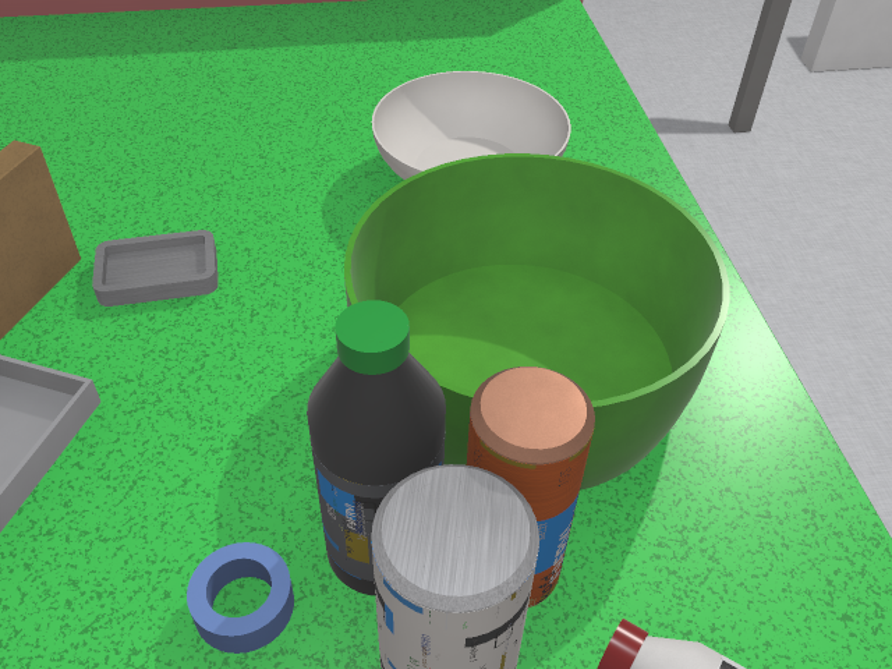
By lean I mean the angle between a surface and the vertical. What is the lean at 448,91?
roughly 25°

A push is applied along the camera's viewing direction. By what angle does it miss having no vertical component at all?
roughly 46°

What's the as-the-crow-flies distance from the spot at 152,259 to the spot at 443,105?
roughly 10.8 inches

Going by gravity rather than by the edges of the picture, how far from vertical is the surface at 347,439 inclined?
roughly 28°

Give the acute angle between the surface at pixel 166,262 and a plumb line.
roughly 90°

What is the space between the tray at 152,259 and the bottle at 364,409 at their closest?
roughly 8.0 inches

